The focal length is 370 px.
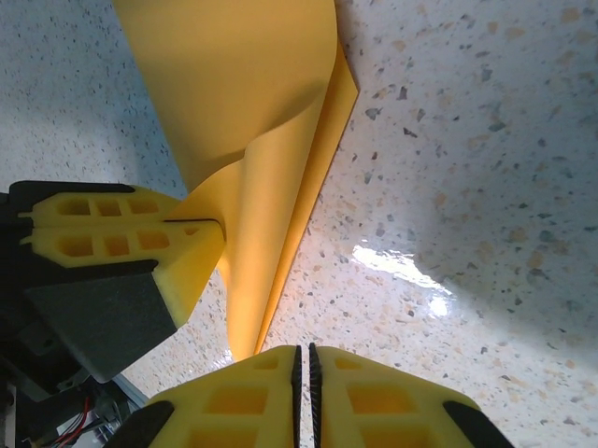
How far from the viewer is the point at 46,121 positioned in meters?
0.26

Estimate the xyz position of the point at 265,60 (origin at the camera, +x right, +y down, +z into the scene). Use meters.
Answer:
(-0.011, -0.054, 0.117)

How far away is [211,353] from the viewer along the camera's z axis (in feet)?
0.68

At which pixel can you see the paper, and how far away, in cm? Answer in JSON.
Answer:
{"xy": [253, 104], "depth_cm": 12.7}

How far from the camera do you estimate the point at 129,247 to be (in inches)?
4.71

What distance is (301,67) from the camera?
109 millimetres

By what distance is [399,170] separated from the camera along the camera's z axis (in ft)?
0.33

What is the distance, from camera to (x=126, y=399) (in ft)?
1.13

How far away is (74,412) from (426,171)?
44.0cm

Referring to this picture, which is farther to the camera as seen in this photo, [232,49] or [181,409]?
[232,49]

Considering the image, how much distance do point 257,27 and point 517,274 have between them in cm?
10.4

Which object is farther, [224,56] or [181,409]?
[224,56]

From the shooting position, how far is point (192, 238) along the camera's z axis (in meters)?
0.13

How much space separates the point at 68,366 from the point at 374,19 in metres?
0.15

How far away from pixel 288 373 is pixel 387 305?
5.5 centimetres

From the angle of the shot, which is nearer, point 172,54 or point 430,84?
point 430,84

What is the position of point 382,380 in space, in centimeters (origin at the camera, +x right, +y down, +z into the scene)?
(1.6, 2.9, 7.0)

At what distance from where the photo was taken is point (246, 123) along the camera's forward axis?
0.13 m
